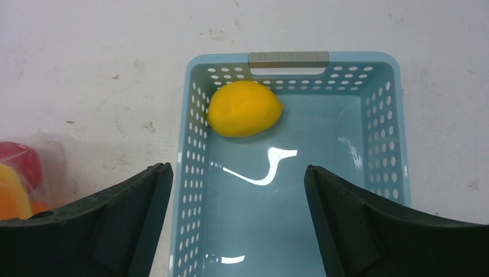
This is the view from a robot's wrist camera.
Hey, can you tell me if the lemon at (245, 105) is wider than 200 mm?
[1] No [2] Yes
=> 1
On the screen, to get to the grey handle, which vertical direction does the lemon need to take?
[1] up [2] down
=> 1
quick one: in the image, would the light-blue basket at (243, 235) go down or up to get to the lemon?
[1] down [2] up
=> 2
